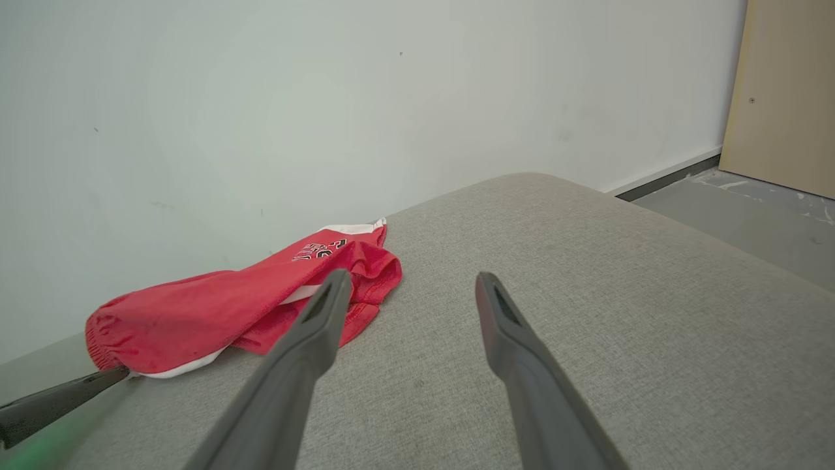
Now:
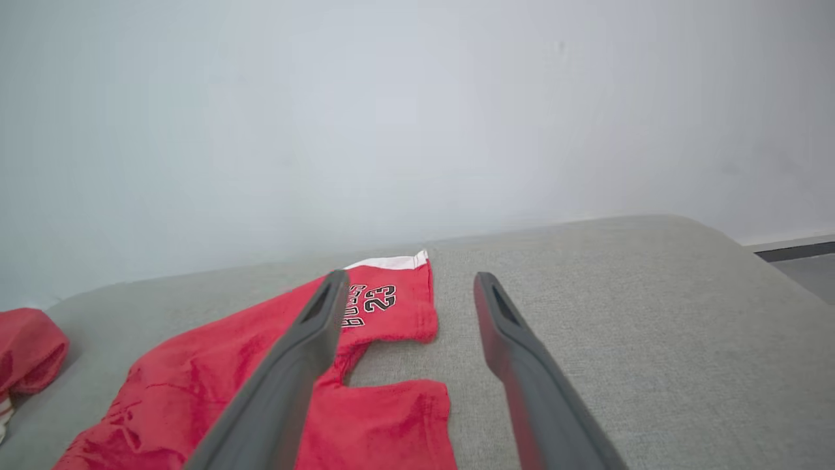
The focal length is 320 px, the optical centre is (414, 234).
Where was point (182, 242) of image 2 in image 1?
[58, 318]
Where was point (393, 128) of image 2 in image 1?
[266, 149]
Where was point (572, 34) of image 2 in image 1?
[405, 43]
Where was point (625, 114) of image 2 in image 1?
[469, 103]
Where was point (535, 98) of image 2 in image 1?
[391, 100]
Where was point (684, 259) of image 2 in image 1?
[519, 196]
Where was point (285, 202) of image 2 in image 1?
[170, 246]
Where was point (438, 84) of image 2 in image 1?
[299, 101]
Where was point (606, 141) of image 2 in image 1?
[461, 129]
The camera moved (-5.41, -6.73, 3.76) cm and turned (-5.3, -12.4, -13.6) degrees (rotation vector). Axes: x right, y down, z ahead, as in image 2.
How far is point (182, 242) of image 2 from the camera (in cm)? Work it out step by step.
Same point in image 1: (58, 318)
Lens distortion: too large to triangulate
Depth: about 71.5 cm
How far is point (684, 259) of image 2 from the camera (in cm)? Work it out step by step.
Same point in image 1: (519, 196)
Lens distortion: too large to triangulate
Depth: about 32.6 cm
